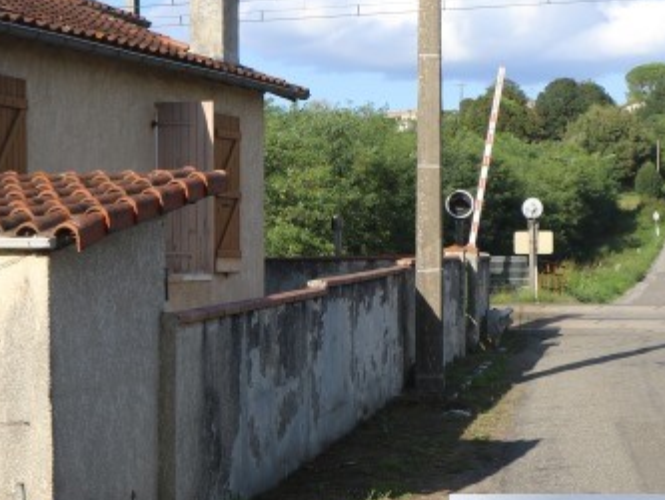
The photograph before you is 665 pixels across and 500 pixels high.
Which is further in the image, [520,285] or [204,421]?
[520,285]

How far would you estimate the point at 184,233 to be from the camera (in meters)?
17.0

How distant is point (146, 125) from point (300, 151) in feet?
87.4

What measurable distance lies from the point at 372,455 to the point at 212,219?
221 inches

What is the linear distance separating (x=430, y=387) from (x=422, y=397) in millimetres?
214

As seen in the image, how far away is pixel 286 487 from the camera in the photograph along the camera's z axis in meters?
11.0

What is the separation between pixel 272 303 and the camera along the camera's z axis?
1089 centimetres

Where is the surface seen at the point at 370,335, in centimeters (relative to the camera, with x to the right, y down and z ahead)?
(39, 88, 1512)

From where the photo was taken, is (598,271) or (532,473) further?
(598,271)

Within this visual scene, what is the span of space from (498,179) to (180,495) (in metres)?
49.0

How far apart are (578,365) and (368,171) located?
85.3 feet

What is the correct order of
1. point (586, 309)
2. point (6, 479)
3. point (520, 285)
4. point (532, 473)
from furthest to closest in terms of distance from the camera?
point (520, 285) > point (586, 309) > point (532, 473) > point (6, 479)

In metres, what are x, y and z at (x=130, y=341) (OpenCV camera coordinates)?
(-1.12, 0.51, 8.30)

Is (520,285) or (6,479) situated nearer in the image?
(6,479)

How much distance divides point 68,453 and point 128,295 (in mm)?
1039

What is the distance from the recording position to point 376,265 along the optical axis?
2290cm

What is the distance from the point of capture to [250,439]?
1027cm

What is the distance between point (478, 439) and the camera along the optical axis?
13.5 meters

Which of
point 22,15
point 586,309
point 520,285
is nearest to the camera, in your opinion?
point 22,15

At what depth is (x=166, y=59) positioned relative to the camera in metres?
15.8

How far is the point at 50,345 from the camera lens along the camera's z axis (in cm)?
740

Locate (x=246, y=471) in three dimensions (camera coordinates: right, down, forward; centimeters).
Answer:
(-59, 152, 1015)

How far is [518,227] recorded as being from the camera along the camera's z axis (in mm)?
59036
